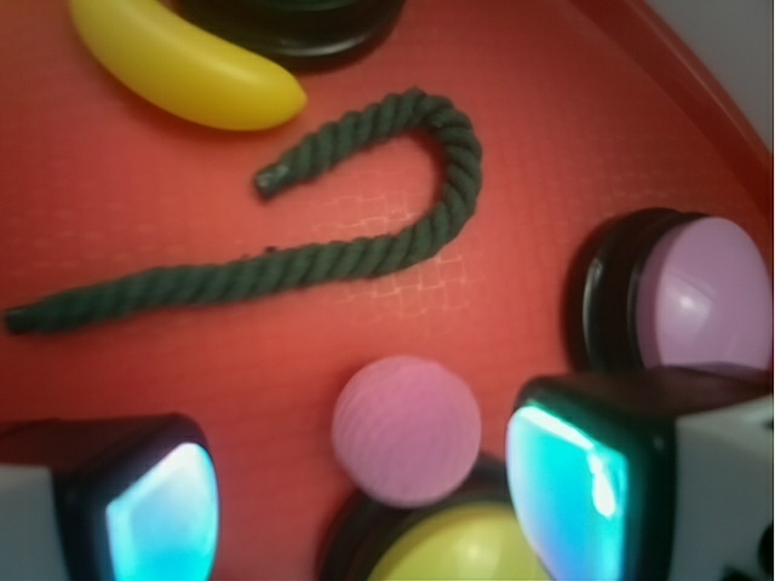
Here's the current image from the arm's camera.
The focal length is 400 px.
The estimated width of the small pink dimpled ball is 4cm.
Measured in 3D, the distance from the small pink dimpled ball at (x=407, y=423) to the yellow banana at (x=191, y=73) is 11cm.
